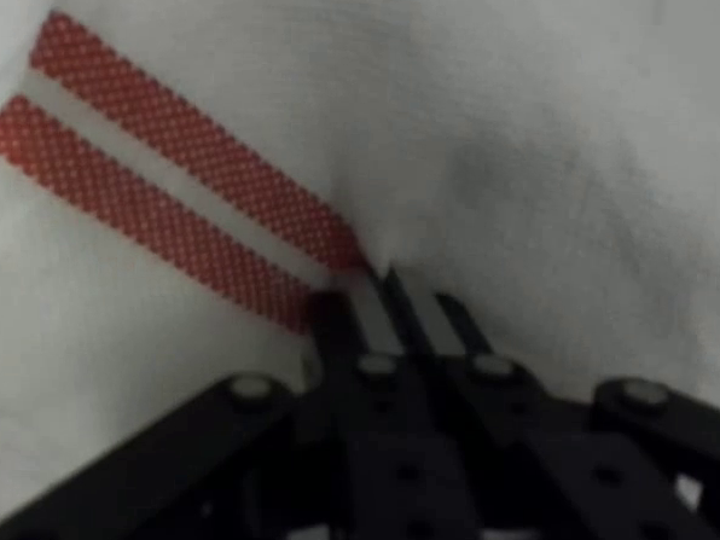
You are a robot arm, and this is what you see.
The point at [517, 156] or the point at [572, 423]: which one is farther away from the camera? the point at [517, 156]
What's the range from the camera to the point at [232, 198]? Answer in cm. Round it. 16 centimeters
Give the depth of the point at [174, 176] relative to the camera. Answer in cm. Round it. 16 centimeters
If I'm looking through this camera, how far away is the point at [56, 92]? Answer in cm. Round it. 15 centimeters
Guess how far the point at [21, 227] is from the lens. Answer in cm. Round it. 16 centimeters
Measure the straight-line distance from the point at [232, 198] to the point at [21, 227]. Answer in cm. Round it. 4 centimeters
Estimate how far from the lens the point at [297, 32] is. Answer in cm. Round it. 16 centimeters
